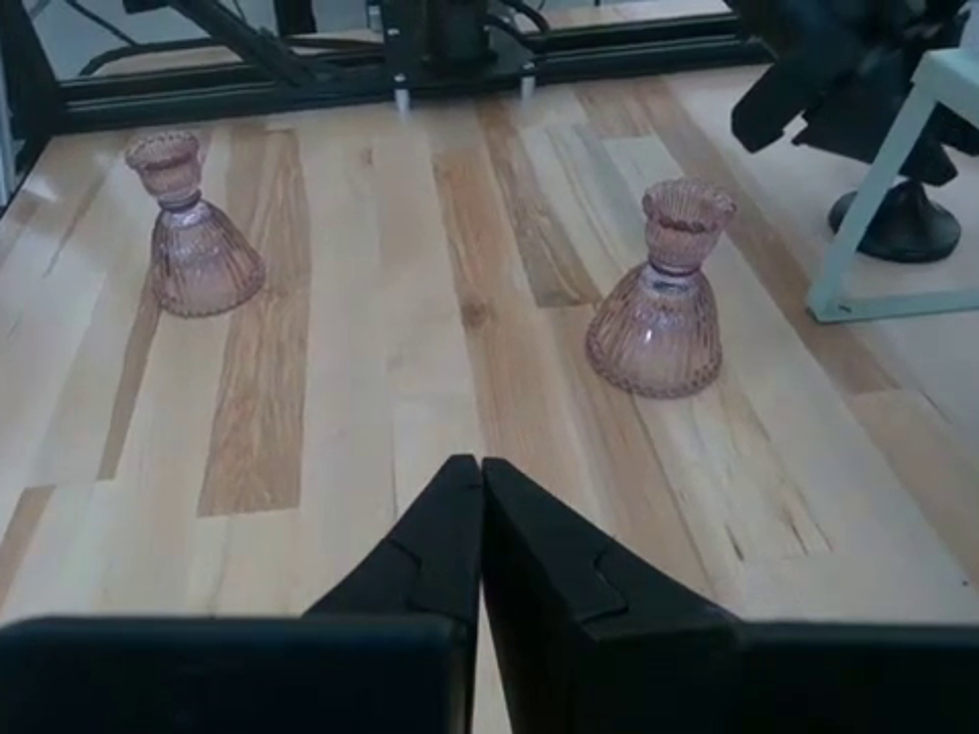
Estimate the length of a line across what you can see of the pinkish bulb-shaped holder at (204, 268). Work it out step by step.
Real size ≈ 10.2 cm
Edges: (135, 141), (226, 310)
Size in pixels = √((226 - 135)² + (310 - 141)²) = 192 px
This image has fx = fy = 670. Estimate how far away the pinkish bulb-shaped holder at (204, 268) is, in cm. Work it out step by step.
Distance from the camera = focal length · real size / size in pixels = 670 · 10.2 / 192 = 35.6 cm
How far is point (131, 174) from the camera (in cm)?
51.5
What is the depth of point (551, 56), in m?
0.578
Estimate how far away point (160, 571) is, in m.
0.278
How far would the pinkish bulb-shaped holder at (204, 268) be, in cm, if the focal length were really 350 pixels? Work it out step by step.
Distance from the camera = focal length · real size / size in pixels = 350 · 10.2 / 192 = 18.6 cm
